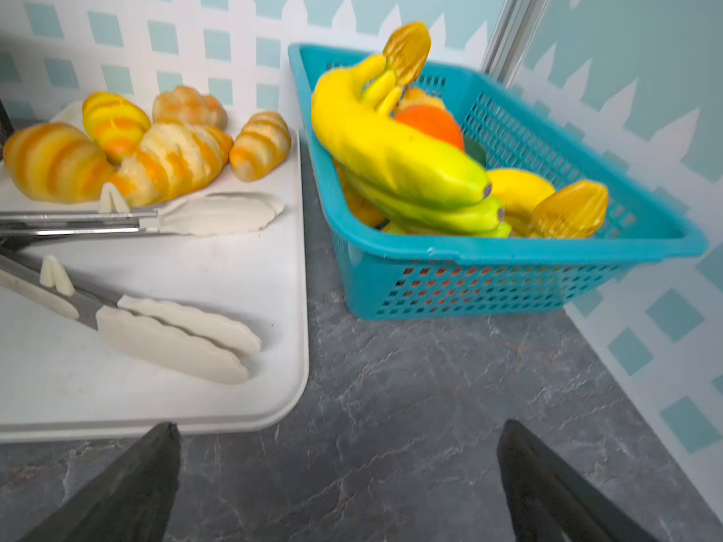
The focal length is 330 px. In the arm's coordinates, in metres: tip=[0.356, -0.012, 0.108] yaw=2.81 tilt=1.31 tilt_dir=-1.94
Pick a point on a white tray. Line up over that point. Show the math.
White tray: pixel (25, 383)
Going straight down, the gripper lands at: (304, 531)
Gap right in the picture ≈ -0.159 m
Gap up in the picture ≈ 0.057 m
Picture right, in the arm's axes = (cos(yaw), sin(yaw)) = (cos(2.81), sin(2.81)) = (-0.946, 0.326)
Picture up, in the arm's axes = (-sin(yaw), cos(yaw)) = (-0.326, -0.946)
Move = gap right · picture right + gap up · picture up = -0.159 · (-0.946, 0.326) + 0.057 · (-0.326, -0.946) = (0.132, -0.106) m
Target = tip + move = (0.356, -0.012) + (0.132, -0.106) = (0.488, -0.118) m
Length of the move = √(0.132² + (-0.106)²) = 0.169 m
Lined up before moving (within 0.02 m)? 0.169 ≥ 0.02, so no
